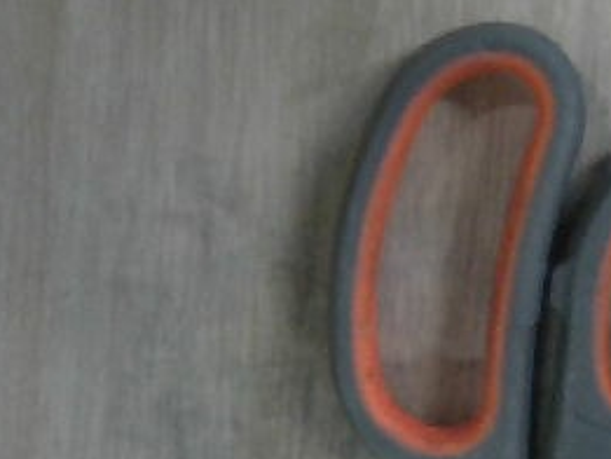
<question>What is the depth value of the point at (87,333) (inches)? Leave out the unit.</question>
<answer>7.6</answer>
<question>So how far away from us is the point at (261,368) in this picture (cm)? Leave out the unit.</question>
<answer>18.8</answer>
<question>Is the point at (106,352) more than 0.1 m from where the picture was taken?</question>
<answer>yes</answer>
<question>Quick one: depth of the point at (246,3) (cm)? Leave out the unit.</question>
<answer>18.2</answer>
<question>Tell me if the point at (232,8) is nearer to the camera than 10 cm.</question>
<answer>no</answer>
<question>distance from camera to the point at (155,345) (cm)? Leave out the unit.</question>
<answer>19.1</answer>
